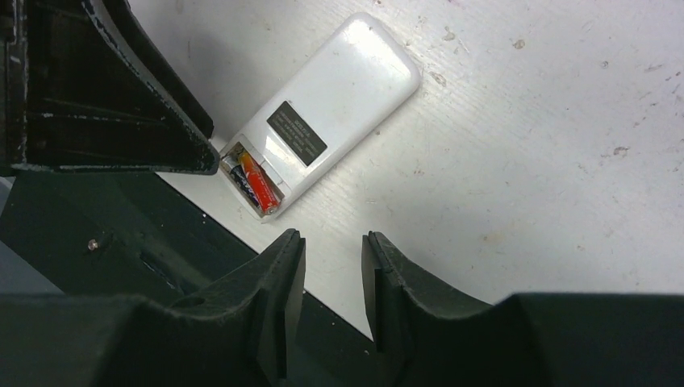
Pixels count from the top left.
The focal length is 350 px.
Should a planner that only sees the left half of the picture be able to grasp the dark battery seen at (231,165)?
Yes

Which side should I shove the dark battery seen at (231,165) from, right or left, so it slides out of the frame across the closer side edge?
Right

